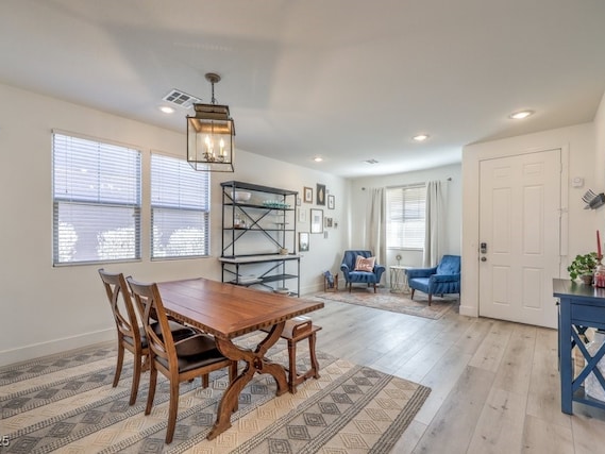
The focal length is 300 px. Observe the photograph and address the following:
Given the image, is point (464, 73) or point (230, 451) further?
point (464, 73)

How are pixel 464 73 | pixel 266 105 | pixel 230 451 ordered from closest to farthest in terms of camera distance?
1. pixel 230 451
2. pixel 464 73
3. pixel 266 105

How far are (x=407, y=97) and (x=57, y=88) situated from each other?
3280 mm

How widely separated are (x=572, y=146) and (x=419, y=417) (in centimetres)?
372

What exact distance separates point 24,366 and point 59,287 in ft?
2.37

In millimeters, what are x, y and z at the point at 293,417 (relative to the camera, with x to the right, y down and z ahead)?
(-61, 1269, 1970)

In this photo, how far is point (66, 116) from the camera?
9.56 ft

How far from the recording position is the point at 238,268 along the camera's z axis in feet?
14.9

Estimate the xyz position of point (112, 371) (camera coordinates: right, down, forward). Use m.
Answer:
(-1.67, 1.27, 2.52)

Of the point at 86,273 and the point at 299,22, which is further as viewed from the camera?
the point at 86,273

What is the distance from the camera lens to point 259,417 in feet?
6.42

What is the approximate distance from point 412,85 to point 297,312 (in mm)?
2180

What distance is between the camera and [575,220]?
145 inches

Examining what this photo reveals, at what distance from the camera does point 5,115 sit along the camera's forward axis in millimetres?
2567

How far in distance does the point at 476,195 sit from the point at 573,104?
4.90 ft

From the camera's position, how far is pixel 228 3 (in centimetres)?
169

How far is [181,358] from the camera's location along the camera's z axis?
1803mm

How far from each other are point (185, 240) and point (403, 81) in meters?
3.15

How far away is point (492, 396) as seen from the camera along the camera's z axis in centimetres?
229

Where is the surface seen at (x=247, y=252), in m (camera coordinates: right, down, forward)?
(-0.91, 0.42, 4.79)

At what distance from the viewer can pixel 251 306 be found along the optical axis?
208 centimetres

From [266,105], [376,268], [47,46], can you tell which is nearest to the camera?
[47,46]

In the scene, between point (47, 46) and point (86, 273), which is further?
point (86, 273)
